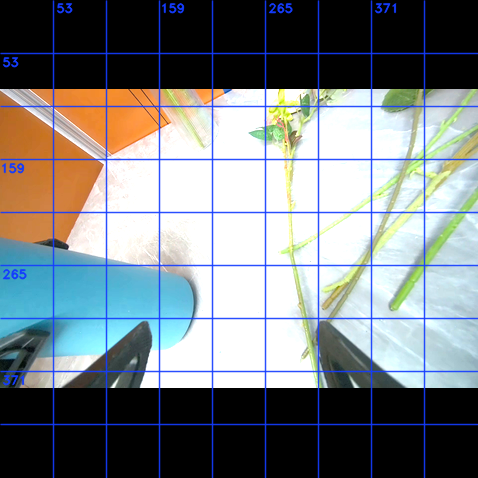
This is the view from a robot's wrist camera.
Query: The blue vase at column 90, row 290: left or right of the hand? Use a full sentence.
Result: Compared with the jaws, the blue vase at column 90, row 290 is off to the left.
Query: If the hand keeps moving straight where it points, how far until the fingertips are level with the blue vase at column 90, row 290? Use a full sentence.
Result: Ignoring sideways offset, the blue vase at column 90, row 290 is ahead of the fingertips along the approach axis by 5.0 centimeters.
